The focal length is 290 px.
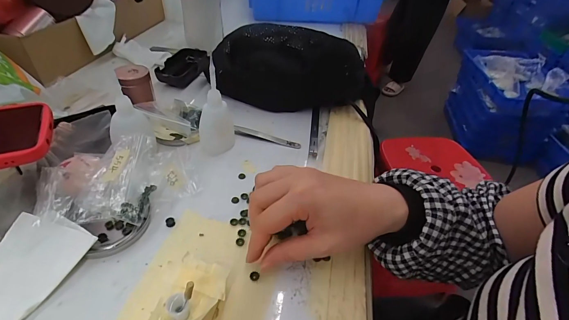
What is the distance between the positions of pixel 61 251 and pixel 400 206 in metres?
0.29

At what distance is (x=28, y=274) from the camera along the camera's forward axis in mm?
236

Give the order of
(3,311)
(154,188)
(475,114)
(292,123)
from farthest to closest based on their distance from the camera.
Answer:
1. (475,114)
2. (292,123)
3. (154,188)
4. (3,311)

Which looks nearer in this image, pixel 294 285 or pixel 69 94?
pixel 294 285

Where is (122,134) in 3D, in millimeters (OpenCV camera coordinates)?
(-168, -26, 305)

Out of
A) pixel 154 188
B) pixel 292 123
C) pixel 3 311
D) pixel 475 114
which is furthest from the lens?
pixel 475 114

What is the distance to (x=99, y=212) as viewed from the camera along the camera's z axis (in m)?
0.27

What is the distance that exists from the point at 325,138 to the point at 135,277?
0.932 feet

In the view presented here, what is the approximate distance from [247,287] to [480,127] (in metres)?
1.69

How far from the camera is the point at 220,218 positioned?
30.4cm

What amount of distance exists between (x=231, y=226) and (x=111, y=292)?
0.370ft

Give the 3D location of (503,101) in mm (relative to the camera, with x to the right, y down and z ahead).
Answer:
(1092, -291, 1466)

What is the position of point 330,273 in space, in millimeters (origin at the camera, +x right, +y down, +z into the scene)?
(42, 103, 267)

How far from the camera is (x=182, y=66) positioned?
1.740 feet

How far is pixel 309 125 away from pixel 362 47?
1.210ft

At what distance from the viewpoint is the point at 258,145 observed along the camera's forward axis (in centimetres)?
39.9

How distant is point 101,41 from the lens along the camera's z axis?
505 mm

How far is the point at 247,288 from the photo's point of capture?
252 millimetres

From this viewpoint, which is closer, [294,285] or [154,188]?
[294,285]

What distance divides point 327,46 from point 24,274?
15.80 inches

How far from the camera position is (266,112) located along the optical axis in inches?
17.93

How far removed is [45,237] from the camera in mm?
251
